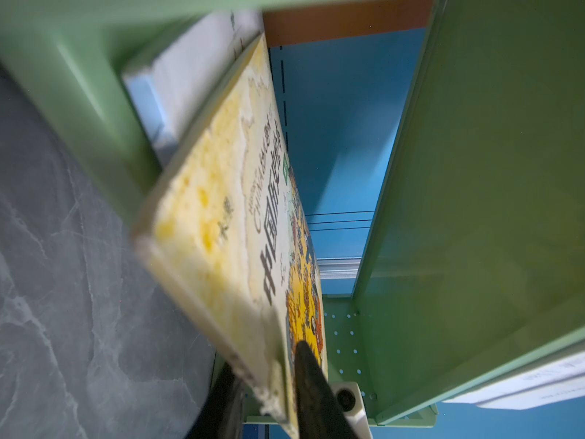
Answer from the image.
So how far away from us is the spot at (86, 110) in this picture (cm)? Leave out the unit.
3.7
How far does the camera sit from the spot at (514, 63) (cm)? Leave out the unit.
13.6
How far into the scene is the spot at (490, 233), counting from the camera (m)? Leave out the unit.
0.156
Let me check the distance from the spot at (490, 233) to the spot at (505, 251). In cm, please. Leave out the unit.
1.3
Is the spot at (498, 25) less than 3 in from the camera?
Nope
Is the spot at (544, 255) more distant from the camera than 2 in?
Yep
